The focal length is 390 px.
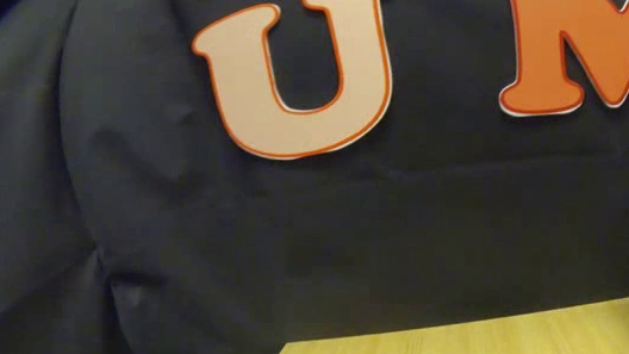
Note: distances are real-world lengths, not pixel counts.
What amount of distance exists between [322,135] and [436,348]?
0.377 metres

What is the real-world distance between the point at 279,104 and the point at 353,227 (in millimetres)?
218

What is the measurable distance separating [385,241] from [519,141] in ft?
0.787

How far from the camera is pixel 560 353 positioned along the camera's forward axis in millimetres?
366

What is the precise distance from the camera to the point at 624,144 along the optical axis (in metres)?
0.403

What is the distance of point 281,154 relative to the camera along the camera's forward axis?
52.7 centimetres

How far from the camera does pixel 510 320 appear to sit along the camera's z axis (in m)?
0.484

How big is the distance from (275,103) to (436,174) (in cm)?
24.3

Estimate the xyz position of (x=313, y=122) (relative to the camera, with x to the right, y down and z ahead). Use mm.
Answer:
(-5, -82, 509)

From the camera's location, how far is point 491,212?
1.545 ft

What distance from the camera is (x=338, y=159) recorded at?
51.2cm

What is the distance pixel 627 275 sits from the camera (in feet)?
1.405

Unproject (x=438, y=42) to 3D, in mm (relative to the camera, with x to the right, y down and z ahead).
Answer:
(136, -202, 449)

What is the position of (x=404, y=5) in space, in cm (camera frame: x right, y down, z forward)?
(8.8, -26.2, 45.4)

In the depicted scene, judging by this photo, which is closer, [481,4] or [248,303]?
[481,4]

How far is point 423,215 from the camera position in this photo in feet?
1.625

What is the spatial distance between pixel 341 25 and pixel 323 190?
9.97 inches

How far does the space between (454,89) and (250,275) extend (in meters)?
0.419

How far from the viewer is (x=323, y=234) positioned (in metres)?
0.537
